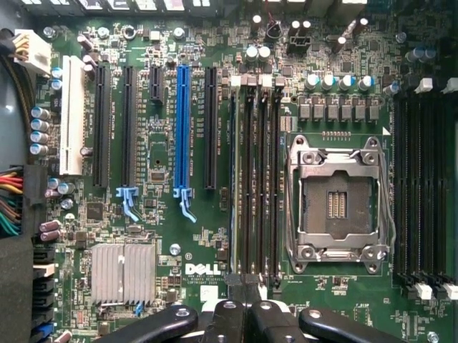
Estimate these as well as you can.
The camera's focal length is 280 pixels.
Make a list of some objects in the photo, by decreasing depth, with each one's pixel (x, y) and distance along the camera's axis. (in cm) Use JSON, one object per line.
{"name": "black memory slot", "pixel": [210, 110], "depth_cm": 20.9}
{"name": "cylindrical capacitor", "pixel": [54, 224], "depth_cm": 20.9}
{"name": "cylindrical capacitor", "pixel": [364, 84], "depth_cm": 20.8}
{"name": "cylindrical capacitor", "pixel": [311, 81], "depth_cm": 20.8}
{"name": "cylindrical capacitor", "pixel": [415, 54], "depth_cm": 20.8}
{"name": "cylindrical capacitor", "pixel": [345, 83], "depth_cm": 20.8}
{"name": "cylindrical capacitor", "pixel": [252, 53], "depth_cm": 20.7}
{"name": "cylindrical capacitor", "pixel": [264, 52], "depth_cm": 20.7}
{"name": "black expansion slot", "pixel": [102, 101], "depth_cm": 20.7}
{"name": "black memory slot", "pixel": [128, 152], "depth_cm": 20.6}
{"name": "cylindrical capacitor", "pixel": [36, 124], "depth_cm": 20.6}
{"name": "cylindrical capacitor", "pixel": [36, 136], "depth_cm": 20.6}
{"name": "cylindrical capacitor", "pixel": [35, 148], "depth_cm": 20.5}
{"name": "cylindrical capacitor", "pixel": [64, 188], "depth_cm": 20.5}
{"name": "cylindrical capacitor", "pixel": [51, 236], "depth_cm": 20.5}
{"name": "cylindrical capacitor", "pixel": [340, 43], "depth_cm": 20.5}
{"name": "white expansion slot", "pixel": [73, 89], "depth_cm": 20.4}
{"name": "cylindrical capacitor", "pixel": [81, 39], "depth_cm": 20.4}
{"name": "blue expansion slot", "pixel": [182, 191], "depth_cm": 20.1}

